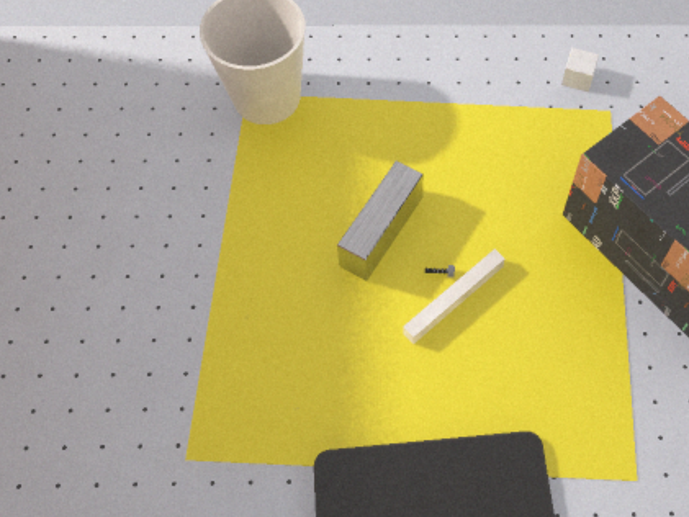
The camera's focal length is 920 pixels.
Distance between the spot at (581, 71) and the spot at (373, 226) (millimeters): 237
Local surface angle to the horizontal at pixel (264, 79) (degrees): 82
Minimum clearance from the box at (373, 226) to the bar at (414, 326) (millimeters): 51
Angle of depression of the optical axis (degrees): 64
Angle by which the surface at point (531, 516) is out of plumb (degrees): 90
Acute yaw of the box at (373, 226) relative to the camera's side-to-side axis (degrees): 58
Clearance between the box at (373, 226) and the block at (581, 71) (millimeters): 169
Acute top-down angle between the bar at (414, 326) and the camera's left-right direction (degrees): 41
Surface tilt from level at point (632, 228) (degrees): 90
